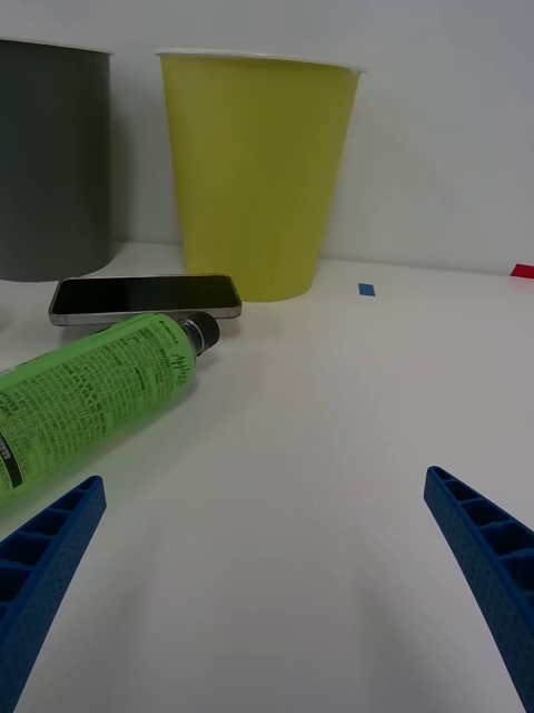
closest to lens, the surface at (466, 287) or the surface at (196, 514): the surface at (196, 514)
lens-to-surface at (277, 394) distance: 344 mm
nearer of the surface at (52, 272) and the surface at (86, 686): the surface at (86, 686)
